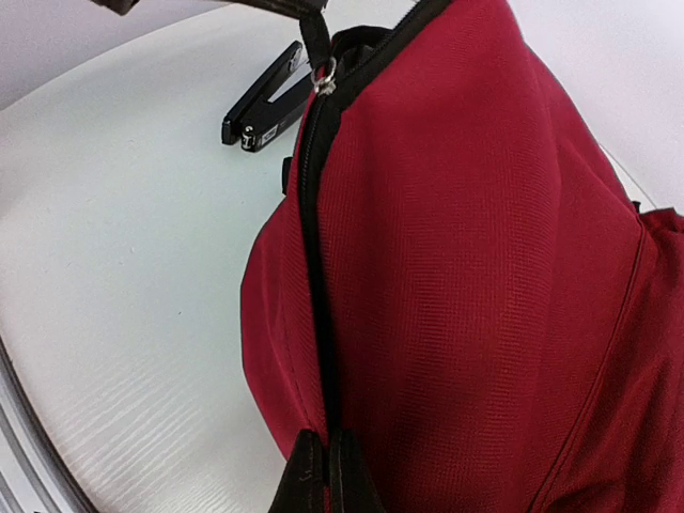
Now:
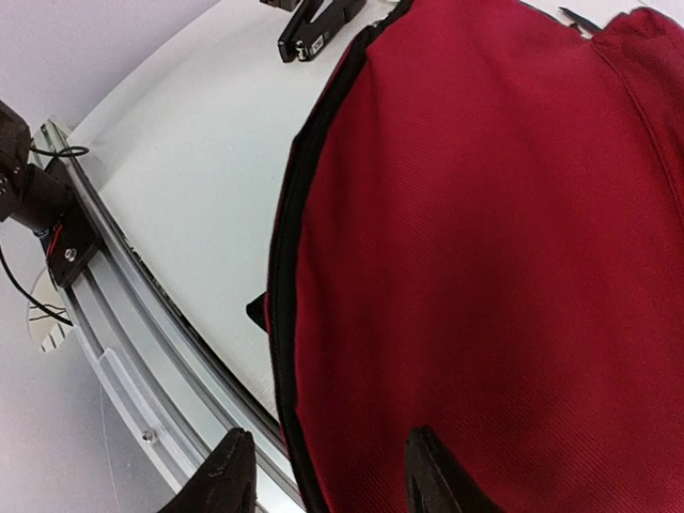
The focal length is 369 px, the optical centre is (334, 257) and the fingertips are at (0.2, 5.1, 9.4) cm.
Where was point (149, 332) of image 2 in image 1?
[15, 460]
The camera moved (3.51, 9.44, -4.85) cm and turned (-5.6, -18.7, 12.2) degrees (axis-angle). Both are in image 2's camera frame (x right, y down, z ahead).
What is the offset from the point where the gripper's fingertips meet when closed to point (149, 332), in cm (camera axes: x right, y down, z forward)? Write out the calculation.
In image 1: (15, 460)
Lens distortion: too large to triangulate
Estimated depth ≈ 26.9 cm
Right of the camera ≈ -15.0 cm
Down from the camera ≈ 6.1 cm
Offset = (right, down, depth) - fingertips = (-15.0, 6.1, 26.9) - (0.2, 5.1, 9.4) = (-15.2, 1.0, 17.5) cm
Between the fingers? no
